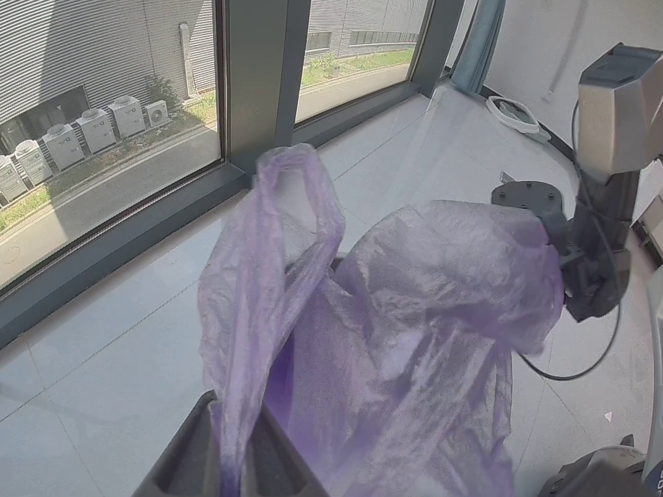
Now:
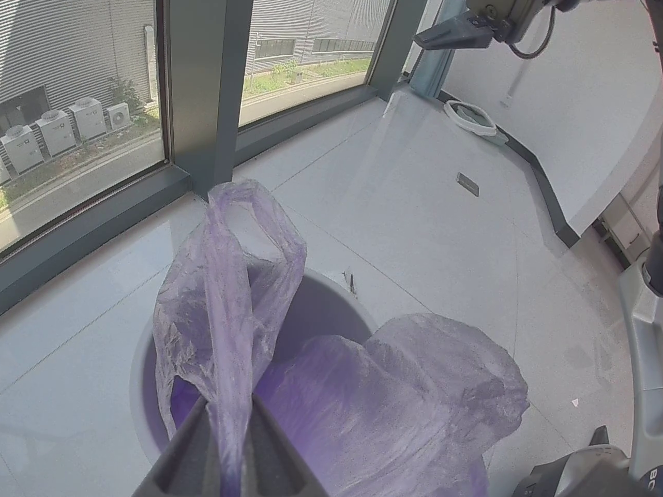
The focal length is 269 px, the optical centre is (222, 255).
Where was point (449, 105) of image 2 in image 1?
[491, 101]
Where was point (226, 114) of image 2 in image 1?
[285, 109]
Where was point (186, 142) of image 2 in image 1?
[243, 140]
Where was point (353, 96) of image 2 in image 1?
[397, 93]
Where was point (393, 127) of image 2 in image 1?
[436, 125]
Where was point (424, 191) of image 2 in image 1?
[468, 190]
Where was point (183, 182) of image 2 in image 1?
[239, 180]
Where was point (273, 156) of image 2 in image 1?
[322, 155]
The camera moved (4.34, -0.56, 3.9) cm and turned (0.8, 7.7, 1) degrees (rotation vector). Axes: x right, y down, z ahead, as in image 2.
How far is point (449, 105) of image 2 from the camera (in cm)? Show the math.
Same point in image 1: (491, 101)
Lens distortion: too large to triangulate
Depth by eye ~ 156.7 cm
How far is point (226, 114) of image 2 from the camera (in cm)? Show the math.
Same point in image 1: (285, 109)
Lens distortion: too large to triangulate
Depth by eye ~ 45.6 cm
